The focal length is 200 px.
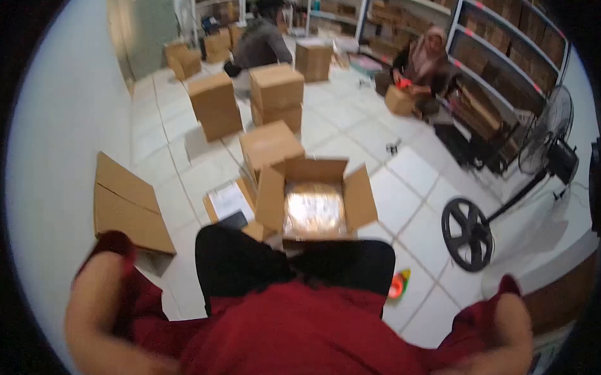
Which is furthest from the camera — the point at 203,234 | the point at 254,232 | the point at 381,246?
the point at 254,232

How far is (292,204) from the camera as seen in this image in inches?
26.36

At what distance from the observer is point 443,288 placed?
24.71 inches

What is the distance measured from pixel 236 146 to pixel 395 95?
1.195 meters

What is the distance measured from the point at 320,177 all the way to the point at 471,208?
1126 mm

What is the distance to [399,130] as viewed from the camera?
1198 mm

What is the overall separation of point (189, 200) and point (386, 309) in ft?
3.128

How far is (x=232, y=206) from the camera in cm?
79.9

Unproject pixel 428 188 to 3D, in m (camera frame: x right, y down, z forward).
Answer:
(0.679, 0.007, 0.886)

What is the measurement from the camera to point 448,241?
0.726 meters

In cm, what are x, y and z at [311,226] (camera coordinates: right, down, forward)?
(3.7, 12.5, 62.6)

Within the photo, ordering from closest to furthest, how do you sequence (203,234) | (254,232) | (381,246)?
(381,246), (203,234), (254,232)

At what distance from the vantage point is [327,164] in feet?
5.155

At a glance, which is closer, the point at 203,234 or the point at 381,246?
the point at 381,246

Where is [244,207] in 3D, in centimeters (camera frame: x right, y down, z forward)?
(-23.5, 8.5, 80.3)

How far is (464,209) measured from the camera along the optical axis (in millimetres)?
812

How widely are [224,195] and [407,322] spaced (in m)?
0.951

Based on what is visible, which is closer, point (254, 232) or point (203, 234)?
point (203, 234)

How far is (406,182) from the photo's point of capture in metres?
0.907

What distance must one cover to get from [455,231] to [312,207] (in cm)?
75.9

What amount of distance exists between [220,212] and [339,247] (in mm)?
511

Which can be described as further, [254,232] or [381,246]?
[254,232]

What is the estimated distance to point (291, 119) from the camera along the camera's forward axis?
3.155 ft
